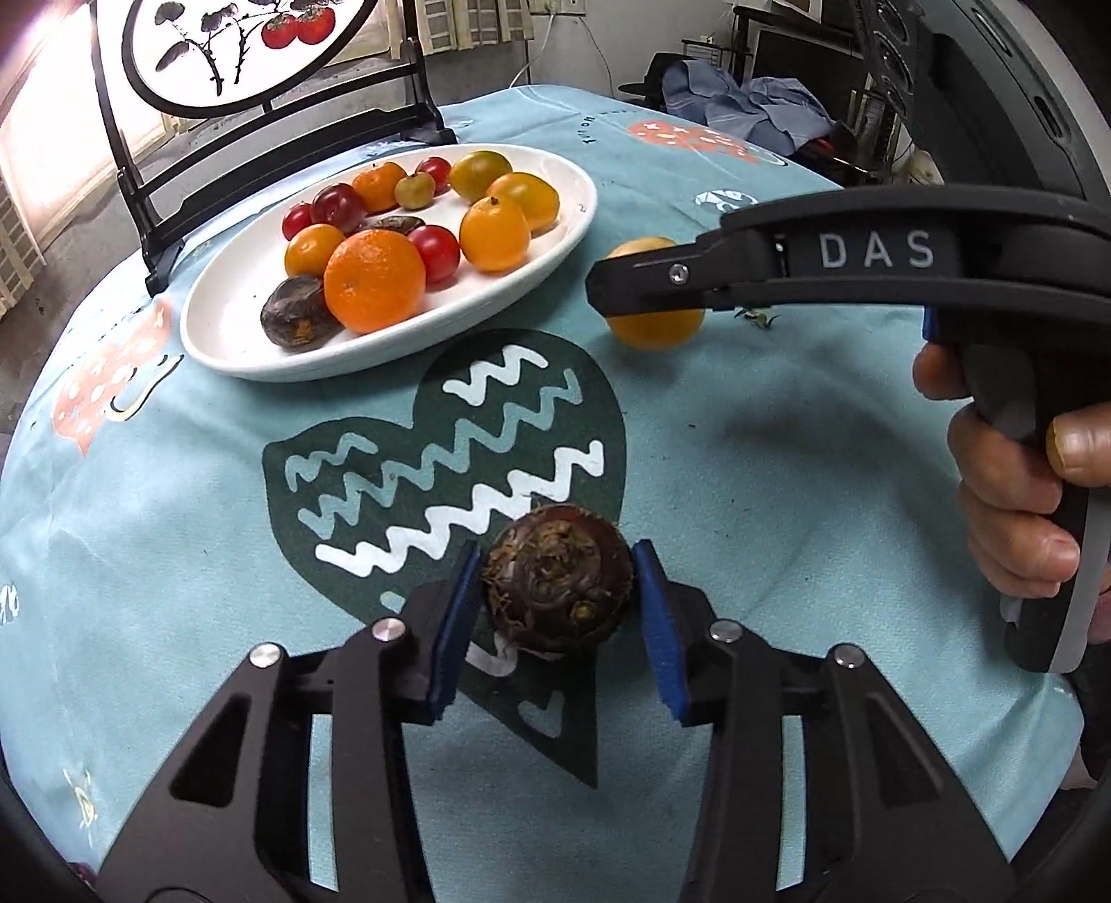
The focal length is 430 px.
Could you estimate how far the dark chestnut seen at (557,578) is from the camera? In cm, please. 10.6 cm
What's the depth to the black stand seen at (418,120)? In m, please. 0.376 m
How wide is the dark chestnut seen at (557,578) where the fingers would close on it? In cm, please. 4.0 cm
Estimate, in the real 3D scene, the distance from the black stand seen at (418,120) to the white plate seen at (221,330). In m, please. 0.366 m
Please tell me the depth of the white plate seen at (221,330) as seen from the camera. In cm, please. 18.5 cm
